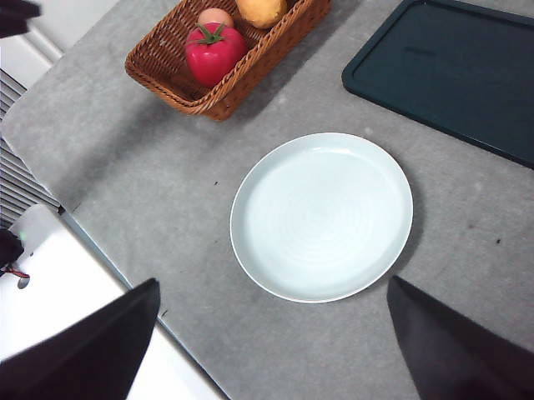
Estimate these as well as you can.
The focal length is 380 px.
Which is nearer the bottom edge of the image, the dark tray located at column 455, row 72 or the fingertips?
The fingertips are closer to the bottom edge than the dark tray located at column 455, row 72.
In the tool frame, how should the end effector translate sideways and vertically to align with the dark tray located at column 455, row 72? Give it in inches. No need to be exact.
To center the dark tray located at column 455, row 72 on the tool axis, the gripper moves 8 inches to the right and 2 inches up.
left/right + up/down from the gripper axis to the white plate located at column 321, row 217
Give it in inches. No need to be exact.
Move 2 inches to the right and 3 inches down.
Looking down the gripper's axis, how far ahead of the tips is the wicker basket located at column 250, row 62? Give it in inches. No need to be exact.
The wicker basket located at column 250, row 62: 14 inches.
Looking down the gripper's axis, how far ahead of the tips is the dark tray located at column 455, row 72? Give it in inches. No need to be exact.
The dark tray located at column 455, row 72: 13 inches.
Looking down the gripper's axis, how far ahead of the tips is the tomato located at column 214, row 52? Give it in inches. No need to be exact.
The tomato located at column 214, row 52: 16 inches.
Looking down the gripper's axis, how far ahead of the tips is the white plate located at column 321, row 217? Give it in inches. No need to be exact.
The white plate located at column 321, row 217: 10 inches.
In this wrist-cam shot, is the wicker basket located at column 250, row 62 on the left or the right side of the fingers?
Left!
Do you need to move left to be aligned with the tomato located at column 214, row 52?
Yes.
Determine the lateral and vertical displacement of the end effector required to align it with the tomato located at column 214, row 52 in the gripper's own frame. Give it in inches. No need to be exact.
In gripper coordinates, pointing the fingers straight at the tomato located at column 214, row 52 calls for a shift of 3 inches to the left and 3 inches up.
